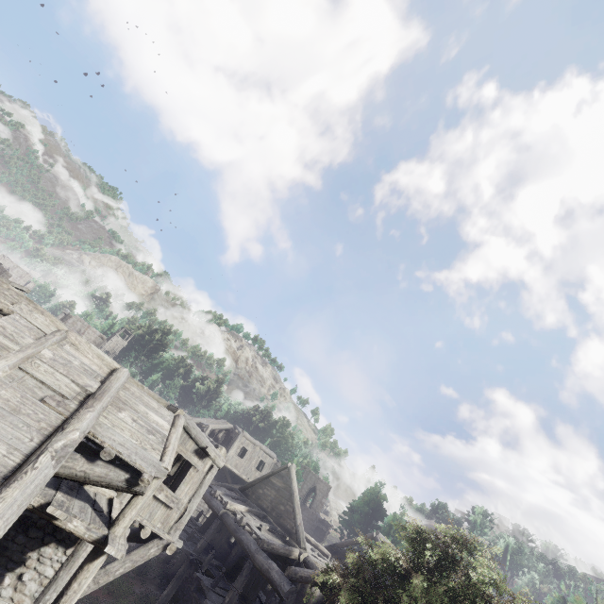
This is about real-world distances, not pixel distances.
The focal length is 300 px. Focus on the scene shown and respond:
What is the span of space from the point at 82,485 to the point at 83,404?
326cm

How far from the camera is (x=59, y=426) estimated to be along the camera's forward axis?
677 centimetres

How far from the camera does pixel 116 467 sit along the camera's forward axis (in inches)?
301

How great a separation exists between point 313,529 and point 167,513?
38.1 meters

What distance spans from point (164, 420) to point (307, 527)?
4068 cm

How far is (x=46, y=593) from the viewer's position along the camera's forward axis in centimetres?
805

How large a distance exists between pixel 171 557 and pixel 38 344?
20.7 m

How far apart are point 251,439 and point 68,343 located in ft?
76.7

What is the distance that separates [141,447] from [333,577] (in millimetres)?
7347

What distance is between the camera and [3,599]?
25.2 feet

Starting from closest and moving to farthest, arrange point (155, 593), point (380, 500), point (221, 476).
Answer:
point (155, 593) → point (221, 476) → point (380, 500)

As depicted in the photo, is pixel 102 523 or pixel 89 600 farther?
pixel 89 600

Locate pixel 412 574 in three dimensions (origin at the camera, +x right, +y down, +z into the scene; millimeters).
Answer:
(3494, 8579, 9516)

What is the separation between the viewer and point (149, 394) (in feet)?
40.7

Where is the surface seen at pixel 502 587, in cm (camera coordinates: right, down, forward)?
(538, 766, 810)

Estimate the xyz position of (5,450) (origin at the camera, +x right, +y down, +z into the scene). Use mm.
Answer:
(-5459, 2734, 5555)

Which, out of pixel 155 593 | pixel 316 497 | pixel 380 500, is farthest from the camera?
pixel 316 497

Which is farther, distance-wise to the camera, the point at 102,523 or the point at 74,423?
the point at 102,523

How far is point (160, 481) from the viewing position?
8.16 meters

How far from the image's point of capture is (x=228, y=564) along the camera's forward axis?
53.0 ft

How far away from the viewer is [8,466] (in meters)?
5.39

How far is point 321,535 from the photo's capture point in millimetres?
41844

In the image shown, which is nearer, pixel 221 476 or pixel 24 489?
pixel 24 489
